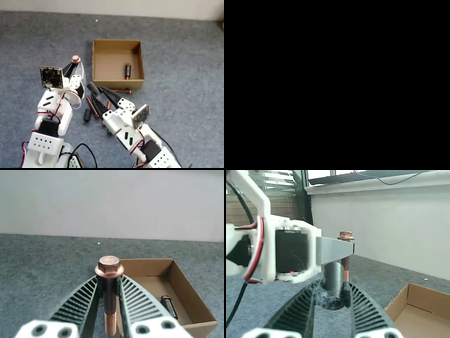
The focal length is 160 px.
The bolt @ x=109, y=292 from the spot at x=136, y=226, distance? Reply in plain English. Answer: Taking depth into account, the bolt @ x=109, y=292 and the spot at x=136, y=226 are 38.3cm apart.
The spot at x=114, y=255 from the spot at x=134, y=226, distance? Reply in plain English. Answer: Taking depth into account, the spot at x=114, y=255 and the spot at x=134, y=226 are 11.8cm apart.
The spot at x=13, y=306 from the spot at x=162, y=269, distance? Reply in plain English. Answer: Taking depth into account, the spot at x=13, y=306 and the spot at x=162, y=269 are 30.1cm apart.
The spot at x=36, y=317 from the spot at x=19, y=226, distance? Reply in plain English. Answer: Taking depth into account, the spot at x=36, y=317 and the spot at x=19, y=226 are 27.9cm apart.
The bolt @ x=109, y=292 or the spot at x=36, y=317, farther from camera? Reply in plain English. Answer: Comparing how far the bolt @ x=109, y=292 and the spot at x=36, y=317 are from the camera, the farther is the spot at x=36, y=317.
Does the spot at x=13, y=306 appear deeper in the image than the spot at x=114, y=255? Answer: No
